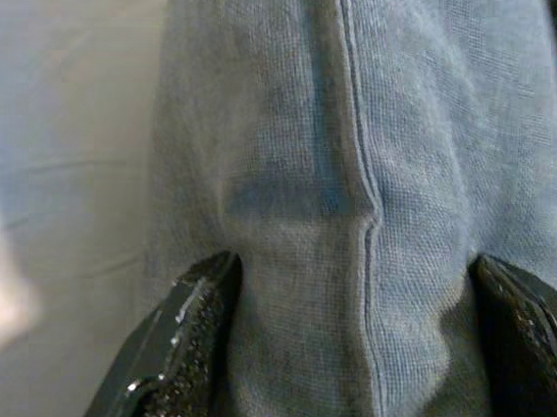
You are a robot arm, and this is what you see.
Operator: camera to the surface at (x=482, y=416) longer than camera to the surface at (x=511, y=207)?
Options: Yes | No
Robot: No
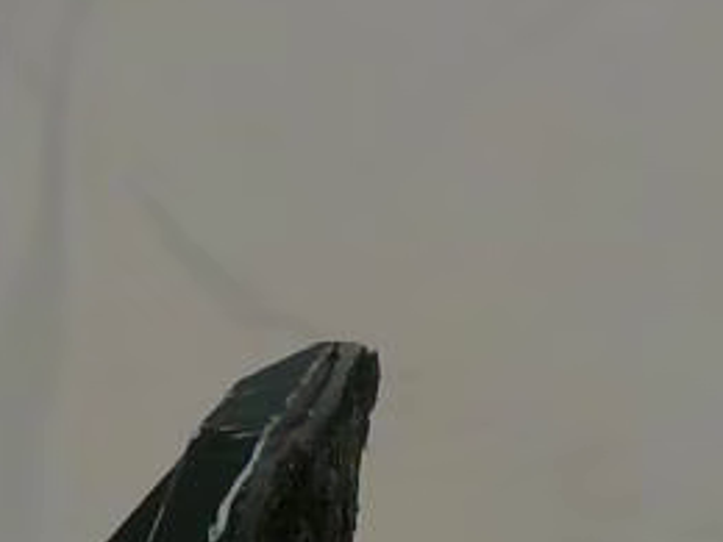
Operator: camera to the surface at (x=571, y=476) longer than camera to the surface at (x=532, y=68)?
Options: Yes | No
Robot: No
